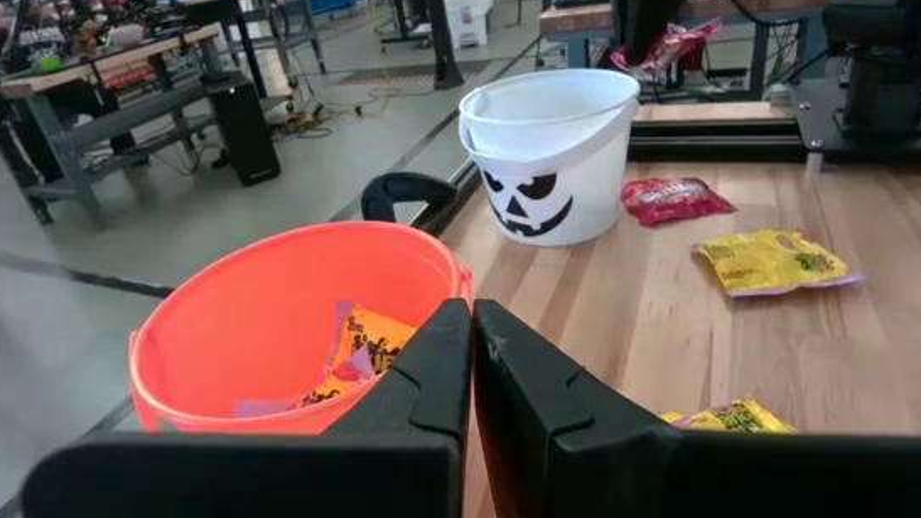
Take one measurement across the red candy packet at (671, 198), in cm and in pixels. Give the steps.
Physical size ≈ 7.7 cm
Edge pixels: (626, 205), (714, 192)
Size in pixels = √((714 - 626)² + (205 - 192)²) = 89 px
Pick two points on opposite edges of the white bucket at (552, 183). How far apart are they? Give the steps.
Physical size ≈ 12.8 cm
Edge pixels: (466, 147), (623, 171)
Size in pixels = √((623 - 466)² + (171 - 147)²) = 159 px
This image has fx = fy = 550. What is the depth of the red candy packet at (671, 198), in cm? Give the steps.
Distance from the camera = focal length × physical size / size in pixels = 550 × 7.7 / 89 = 47.6 cm
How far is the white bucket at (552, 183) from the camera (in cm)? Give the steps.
Distance from the camera = focal length × physical size / size in pixels = 550 × 12.8 / 159 = 44.3 cm
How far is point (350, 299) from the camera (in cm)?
31.9
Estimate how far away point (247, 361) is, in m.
0.297
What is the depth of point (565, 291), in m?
0.408
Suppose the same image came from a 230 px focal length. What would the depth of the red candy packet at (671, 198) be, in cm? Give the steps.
Distance from the camera = focal length × physical size / size in pixels = 230 × 7.7 / 89 = 19.9 cm
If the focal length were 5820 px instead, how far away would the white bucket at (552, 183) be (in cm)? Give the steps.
Distance from the camera = focal length × physical size / size in pixels = 5820 × 12.8 / 159 = 468.5 cm
